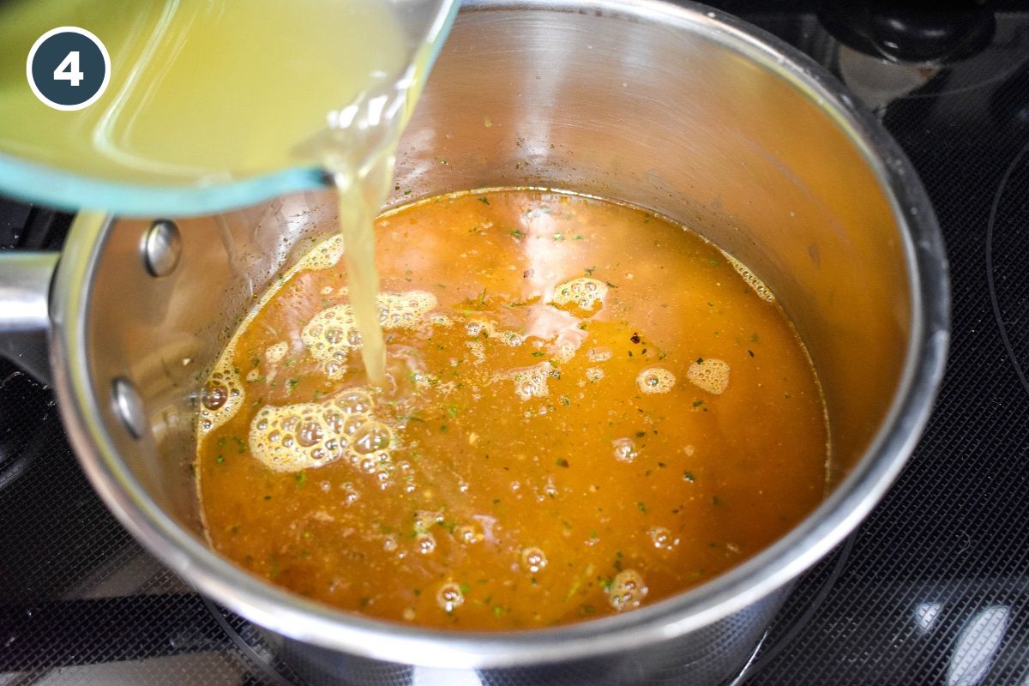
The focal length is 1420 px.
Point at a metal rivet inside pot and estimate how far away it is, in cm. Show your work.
Location: (129, 406)
Opposite edges: (117, 377), (140, 436)
Span in the image = √((140 - 117)² + (436 - 377)²) = 63 px
Real span ≈ 1.3 cm
Distance from the camera = focal length · real span / span in the image = 1420 · 1.3 / 63 = 29.3 cm
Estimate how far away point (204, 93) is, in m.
0.295
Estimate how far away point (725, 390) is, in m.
0.349
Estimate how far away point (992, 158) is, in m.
0.375
